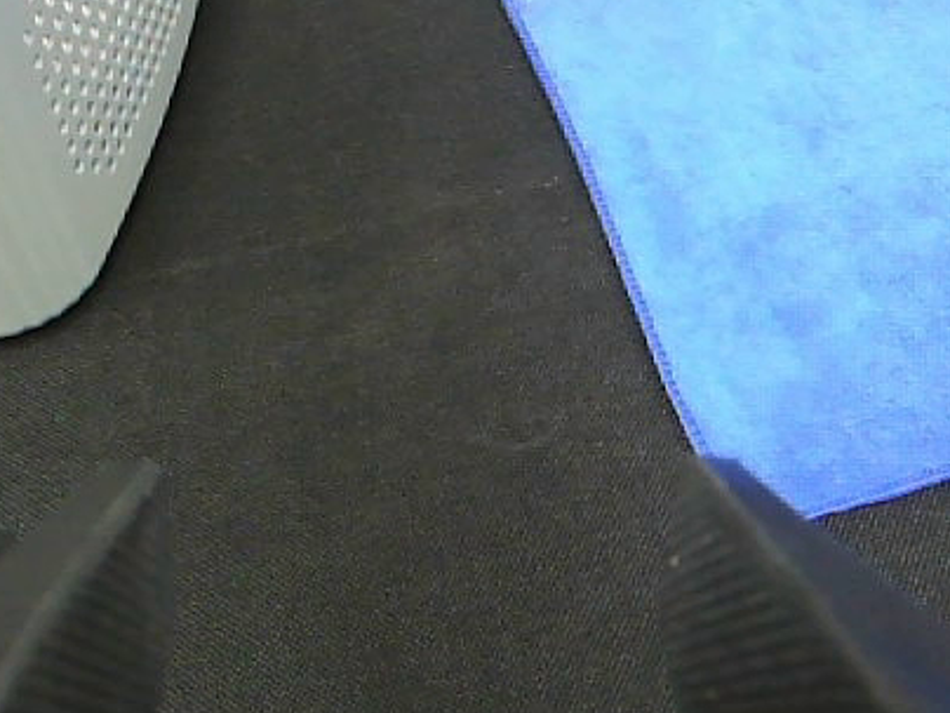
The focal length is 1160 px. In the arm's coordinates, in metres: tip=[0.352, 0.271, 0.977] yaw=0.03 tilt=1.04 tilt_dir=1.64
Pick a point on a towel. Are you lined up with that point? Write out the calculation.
Towel: pixel (843, 78)
Spot straight below the gripper: below the picture
Offset right in the picture ≈ 0.175 m
Offset up in the picture ≈ 0.318 m
Picture right, in the arm's axes = (cos(yaw), sin(yaw)) = (cos(0.03), sin(0.03)) = (1.000, 0.030)
Picture up, in the arm's axes = (-sin(yaw), cos(yaw)) = (-0.030, 1.000)
Move = offset right * picture right + offset up * picture up = 0.175 * (1.000, 0.030) + 0.318 * (-0.030, 1.000) = (0.165, 0.323) m
Goal = tip + move = (0.352, 0.271) + (0.165, 0.323) = (0.517, 0.594) m
Distance to move = sqrt(0.165^2 + 0.323^2) = 0.363 m
Lined up (within 0.02 m)? 0.363 >= 0.02, so no
